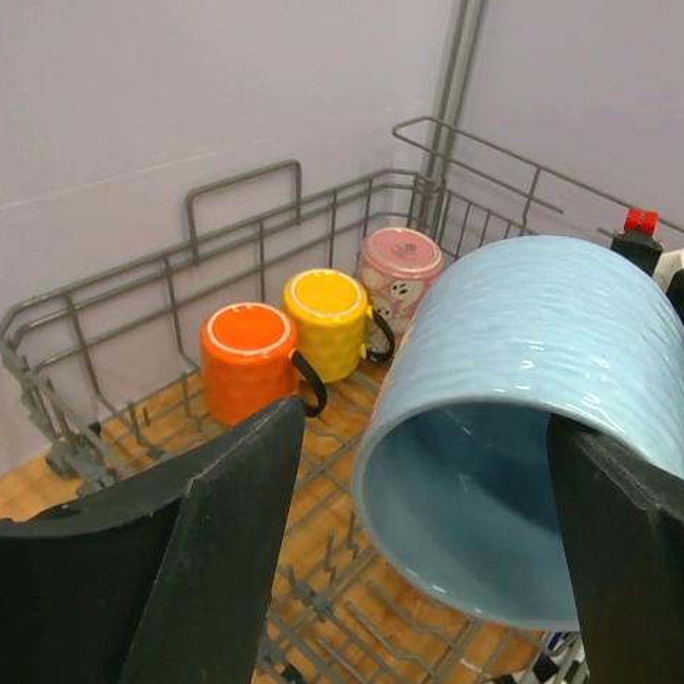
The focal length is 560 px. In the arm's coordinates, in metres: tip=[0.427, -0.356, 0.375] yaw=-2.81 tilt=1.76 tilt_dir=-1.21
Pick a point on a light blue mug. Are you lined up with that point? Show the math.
Light blue mug: at (537, 328)
Going straight down, the gripper lands at: (423, 417)
Offset right in the picture ≈ 0.024 m
Offset up in the picture ≈ 0.008 m
Picture right, in the arm's axes = (cos(yaw), sin(yaw)) = (cos(-2.81), sin(-2.81)) = (-0.946, -0.326)
Picture up, in the arm's axes = (-sin(yaw), cos(yaw)) = (0.326, -0.946)
Move = offset right × picture right + offset up × picture up = 0.024 × (-0.946, -0.326) + 0.008 × (0.326, -0.946) = (-0.020, -0.015) m
Goal = tip + move = (0.427, -0.356) + (-0.020, -0.015) = (0.407, -0.371) m
Distance to move = √((-0.020)² + (-0.015)²) = 0.025 m
Lined up (within 0.02 m)? 0.025 ≥ 0.02, so no
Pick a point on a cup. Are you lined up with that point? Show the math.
Cup: at (253, 361)
Going straight down, the gripper lands at: (423, 417)
Offset right in the picture ≈ -0.116 m
Offset up in the picture ≈ 0.247 m
Picture right, in the arm's axes = (cos(yaw), sin(yaw)) = (cos(-2.81), sin(-2.81)) = (-0.946, -0.326)
Picture up, in the arm's axes = (-sin(yaw), cos(yaw)) = (0.326, -0.946)
Move = offset right × picture right + offset up × picture up = -0.116 × (-0.946, -0.326) + 0.247 × (0.326, -0.946) = (0.190, -0.196) m
Goal = tip + move = (0.427, -0.356) + (0.190, -0.196) = (0.617, -0.552) m
Distance to move = √(0.190² + (-0.196)²) = 0.273 m
Lined up (within 0.02 m)? 0.273 ≥ 0.02, so no
